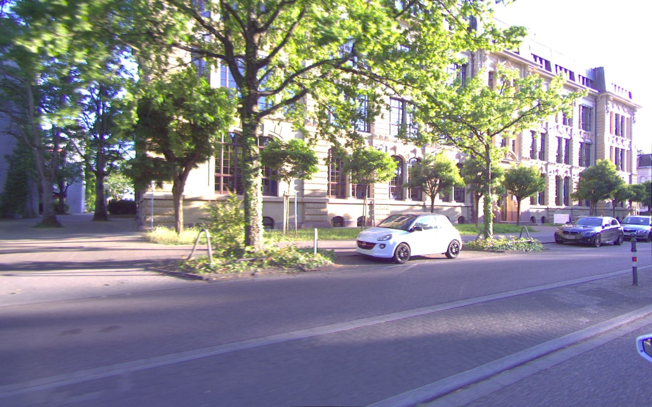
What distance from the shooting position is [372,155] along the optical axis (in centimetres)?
1801

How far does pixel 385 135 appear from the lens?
26.1 meters

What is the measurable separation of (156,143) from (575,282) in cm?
1476

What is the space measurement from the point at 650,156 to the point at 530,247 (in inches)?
3064

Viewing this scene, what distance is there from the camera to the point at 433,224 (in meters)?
10.8

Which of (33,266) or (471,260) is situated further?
(471,260)

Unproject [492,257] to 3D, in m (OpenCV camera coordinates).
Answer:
(5.38, 1.63, 11.00)

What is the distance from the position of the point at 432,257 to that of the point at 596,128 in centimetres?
4814

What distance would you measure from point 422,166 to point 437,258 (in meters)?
12.7

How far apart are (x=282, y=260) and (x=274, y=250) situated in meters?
0.33

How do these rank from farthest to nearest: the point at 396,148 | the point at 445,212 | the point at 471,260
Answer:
the point at 445,212
the point at 396,148
the point at 471,260

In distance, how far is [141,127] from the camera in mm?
11823

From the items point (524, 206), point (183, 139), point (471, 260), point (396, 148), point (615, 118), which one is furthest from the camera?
point (615, 118)

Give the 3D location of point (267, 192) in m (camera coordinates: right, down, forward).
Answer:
(-3.77, -0.81, 20.75)

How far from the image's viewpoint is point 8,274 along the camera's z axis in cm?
701

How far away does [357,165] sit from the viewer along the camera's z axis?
17927mm

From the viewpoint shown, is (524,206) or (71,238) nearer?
(71,238)

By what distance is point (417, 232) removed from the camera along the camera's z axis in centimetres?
1026

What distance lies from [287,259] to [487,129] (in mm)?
10863

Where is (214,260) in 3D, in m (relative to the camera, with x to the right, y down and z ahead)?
(-2.77, 1.28, 8.12)

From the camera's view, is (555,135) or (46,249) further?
(555,135)

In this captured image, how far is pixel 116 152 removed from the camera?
32.2 metres

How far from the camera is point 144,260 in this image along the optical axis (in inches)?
351
